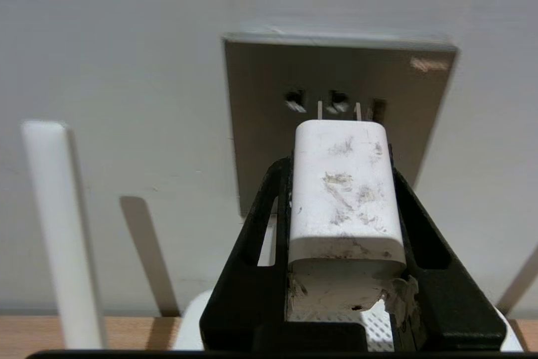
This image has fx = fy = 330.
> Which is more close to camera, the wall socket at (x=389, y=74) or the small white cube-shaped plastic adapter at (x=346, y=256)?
The small white cube-shaped plastic adapter
